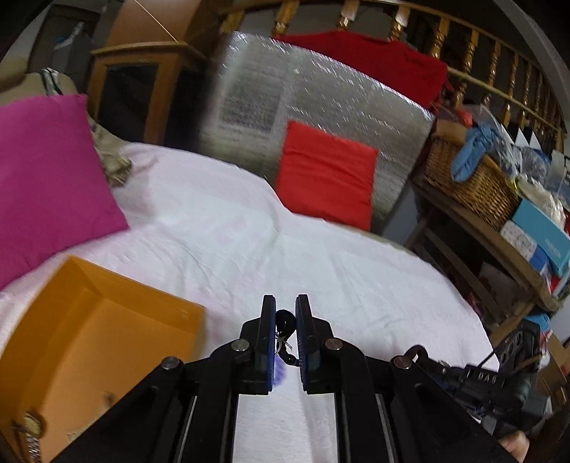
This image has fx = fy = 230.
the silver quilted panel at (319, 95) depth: 0.80 metres.
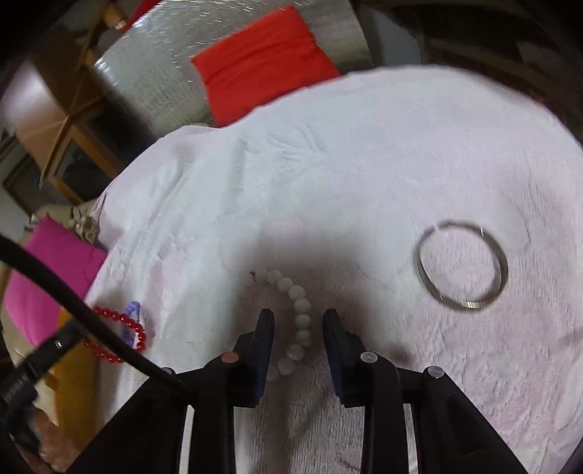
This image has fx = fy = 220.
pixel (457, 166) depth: 0.14 metres.
